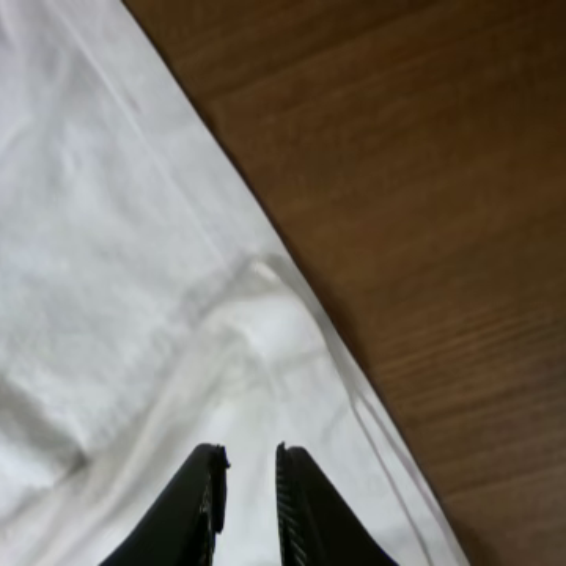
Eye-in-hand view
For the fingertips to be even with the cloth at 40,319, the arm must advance 4.5 inches.
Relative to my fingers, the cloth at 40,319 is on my left.
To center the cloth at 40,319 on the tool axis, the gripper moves 3.5 inches left and 1.3 inches down.
